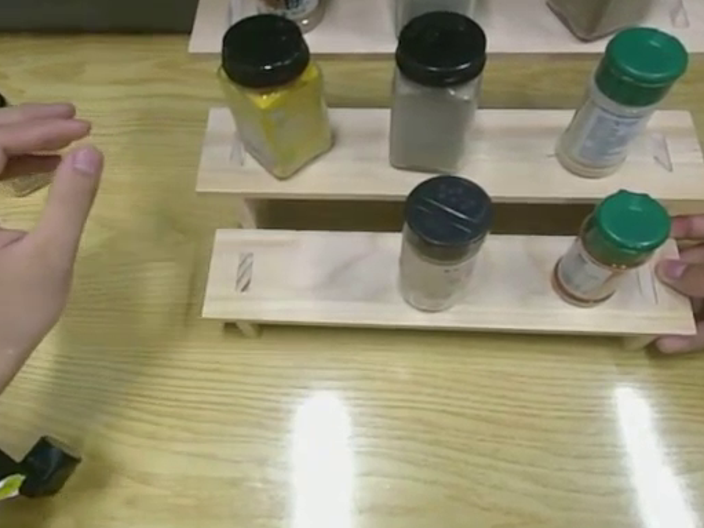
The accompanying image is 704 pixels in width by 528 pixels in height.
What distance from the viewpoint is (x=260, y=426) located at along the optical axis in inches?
17.73

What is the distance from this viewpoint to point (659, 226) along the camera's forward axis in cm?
33.0

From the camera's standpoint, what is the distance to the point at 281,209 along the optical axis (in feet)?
1.700

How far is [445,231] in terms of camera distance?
0.311 metres

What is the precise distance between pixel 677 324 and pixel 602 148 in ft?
0.432

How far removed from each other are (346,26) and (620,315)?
0.247 metres

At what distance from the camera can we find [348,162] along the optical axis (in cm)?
39.2

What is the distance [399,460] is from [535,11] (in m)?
0.303

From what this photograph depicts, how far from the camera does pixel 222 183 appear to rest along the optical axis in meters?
0.390

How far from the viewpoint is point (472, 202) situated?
318 mm

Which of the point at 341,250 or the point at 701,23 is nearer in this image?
the point at 701,23

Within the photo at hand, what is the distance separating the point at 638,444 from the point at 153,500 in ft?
0.968

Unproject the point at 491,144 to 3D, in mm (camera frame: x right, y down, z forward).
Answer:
(82, -78, 393)

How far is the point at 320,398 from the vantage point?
455 millimetres

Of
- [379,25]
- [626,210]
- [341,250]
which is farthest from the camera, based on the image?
[341,250]

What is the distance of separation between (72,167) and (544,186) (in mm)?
253

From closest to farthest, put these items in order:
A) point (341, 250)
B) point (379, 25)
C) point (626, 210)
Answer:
1. point (626, 210)
2. point (379, 25)
3. point (341, 250)

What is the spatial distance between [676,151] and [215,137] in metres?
0.271

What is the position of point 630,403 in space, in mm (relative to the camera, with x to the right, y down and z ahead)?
(172, 94, 445)

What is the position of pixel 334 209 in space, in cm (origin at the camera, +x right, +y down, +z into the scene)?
(-1.4, -4.6, 51.7)

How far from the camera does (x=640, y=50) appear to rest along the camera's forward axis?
30.0cm

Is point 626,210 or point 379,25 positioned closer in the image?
point 626,210
